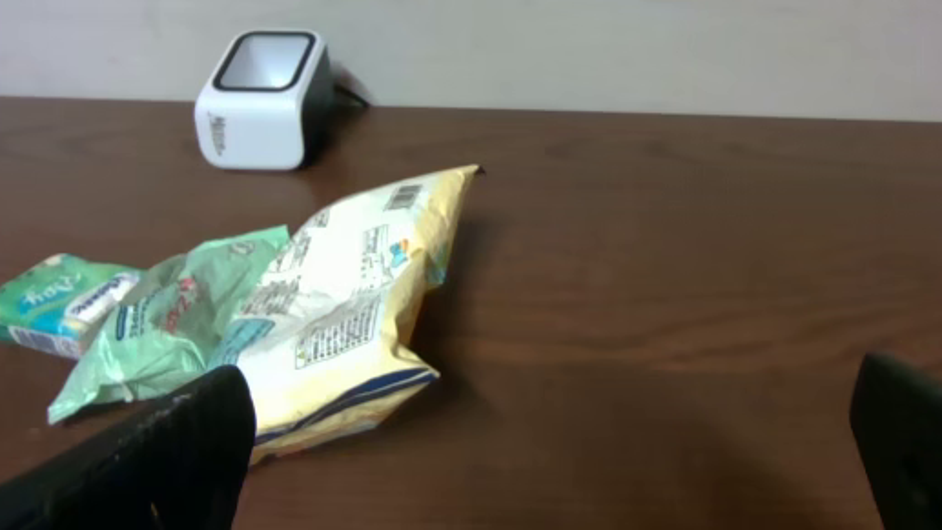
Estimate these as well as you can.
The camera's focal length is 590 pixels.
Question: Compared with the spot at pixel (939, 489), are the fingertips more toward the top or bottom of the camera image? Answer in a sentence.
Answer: The fingertips are closer to the top edge than the spot at pixel (939, 489).

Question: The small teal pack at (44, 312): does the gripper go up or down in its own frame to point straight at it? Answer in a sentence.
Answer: In the tool frame, pointing straight at the small teal pack at (44, 312) requires the gripper to move down.

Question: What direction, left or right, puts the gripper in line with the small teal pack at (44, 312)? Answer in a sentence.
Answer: To line up with the small teal pack at (44, 312), the gripper must shift left.

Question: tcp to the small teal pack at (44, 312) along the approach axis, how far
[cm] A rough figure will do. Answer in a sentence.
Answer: The approach depth from the fingertips to the small teal pack at (44, 312) is about 18 cm.

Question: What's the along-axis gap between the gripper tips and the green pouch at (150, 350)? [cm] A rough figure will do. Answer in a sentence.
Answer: The fingertips would draw even with the green pouch at (150, 350) after a forward move of 15 cm.

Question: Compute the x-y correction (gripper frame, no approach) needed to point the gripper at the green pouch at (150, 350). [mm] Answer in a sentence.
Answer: The alignment correction needed for the green pouch at (150, 350) in the end effector's frame is 183 mm left and 107 mm down.

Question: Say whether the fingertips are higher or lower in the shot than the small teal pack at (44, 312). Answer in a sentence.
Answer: The fingertips are lower in the shot.

